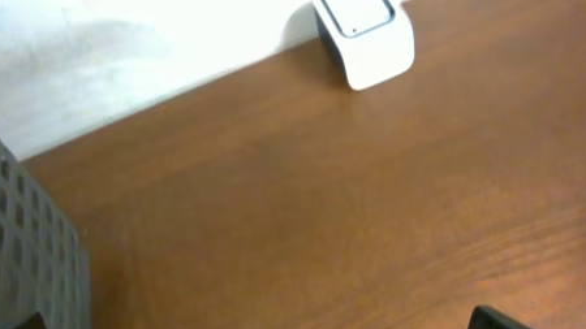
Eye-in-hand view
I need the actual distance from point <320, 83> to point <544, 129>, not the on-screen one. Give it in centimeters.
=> Roughly 26.6cm
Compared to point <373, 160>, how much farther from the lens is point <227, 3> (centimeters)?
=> Roughly 8.0cm
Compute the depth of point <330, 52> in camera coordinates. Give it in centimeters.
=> Roughly 61.8cm
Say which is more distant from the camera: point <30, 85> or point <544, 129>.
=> Point <30, 85>
